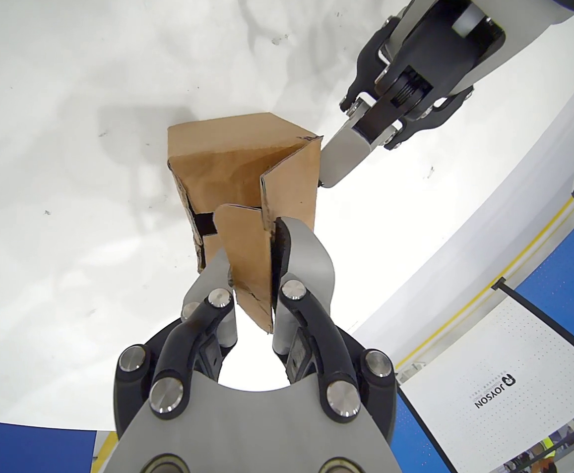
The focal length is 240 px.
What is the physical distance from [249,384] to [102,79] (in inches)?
18.36

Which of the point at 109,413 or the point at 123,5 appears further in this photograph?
the point at 109,413

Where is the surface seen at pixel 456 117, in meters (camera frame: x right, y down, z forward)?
(0.178, -0.126, 0.258)

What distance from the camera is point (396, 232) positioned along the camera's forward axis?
1.073 ft

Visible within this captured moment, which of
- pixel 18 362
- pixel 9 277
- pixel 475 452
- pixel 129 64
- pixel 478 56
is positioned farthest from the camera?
pixel 475 452

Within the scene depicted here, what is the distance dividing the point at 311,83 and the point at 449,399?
3.071 metres

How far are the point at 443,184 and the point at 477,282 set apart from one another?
2.325 meters

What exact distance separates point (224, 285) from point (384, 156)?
0.227 meters

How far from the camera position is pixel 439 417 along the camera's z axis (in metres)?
2.294

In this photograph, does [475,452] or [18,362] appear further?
[475,452]

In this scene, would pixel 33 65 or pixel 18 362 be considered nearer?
pixel 33 65

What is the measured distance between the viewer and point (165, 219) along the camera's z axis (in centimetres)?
20.9

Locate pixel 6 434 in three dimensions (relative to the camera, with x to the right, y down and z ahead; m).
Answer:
(-0.794, 0.572, 0.543)

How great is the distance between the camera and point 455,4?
0.230ft

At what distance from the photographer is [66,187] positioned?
0.549ft

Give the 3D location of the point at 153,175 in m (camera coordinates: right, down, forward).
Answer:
(-0.112, -0.050, 0.186)

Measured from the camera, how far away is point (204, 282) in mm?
96

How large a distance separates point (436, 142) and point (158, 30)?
0.278 metres

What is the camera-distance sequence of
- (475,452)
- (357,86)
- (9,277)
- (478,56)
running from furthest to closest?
(475,452) > (9,277) > (357,86) > (478,56)

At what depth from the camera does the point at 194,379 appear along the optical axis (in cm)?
6.2

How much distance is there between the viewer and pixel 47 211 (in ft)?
0.560

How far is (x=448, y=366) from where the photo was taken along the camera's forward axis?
241.8cm
